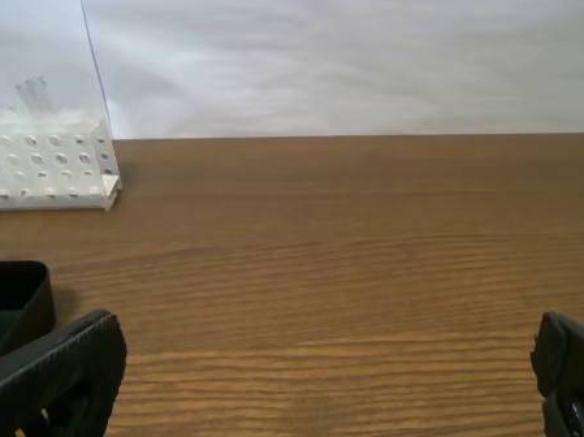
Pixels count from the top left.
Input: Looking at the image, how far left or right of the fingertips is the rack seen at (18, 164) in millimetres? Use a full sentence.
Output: The lateral offset of the rack seen at (18, 164) from the gripper fingertips is 311 millimetres left.
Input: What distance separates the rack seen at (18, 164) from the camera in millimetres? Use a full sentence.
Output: The camera depth at the rack seen at (18, 164) is 418 millimetres.
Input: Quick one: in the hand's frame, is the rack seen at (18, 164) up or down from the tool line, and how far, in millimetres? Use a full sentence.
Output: The TCP, moving up or down in gripper coordinates to center on the rack seen at (18, 164), needs to go 87 millimetres down.
